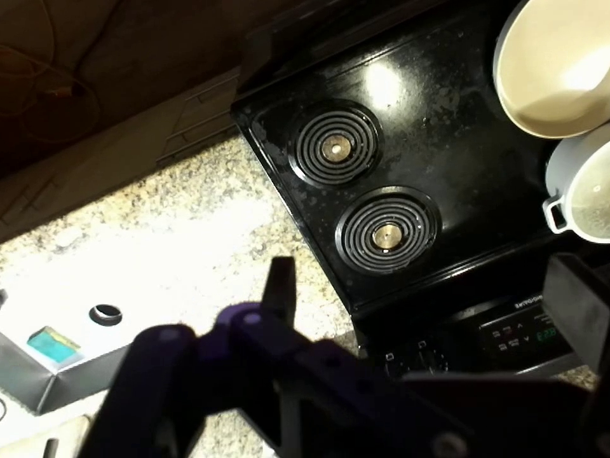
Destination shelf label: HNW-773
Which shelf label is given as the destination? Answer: HNW-773
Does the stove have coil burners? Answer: Yes, spiral coil burners are visible on the stovetop.
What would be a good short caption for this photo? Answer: Black coil stove beside a speckled counter
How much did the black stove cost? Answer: The photo can't show its price.
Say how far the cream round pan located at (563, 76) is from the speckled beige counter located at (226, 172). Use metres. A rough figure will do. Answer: 0.66 m.
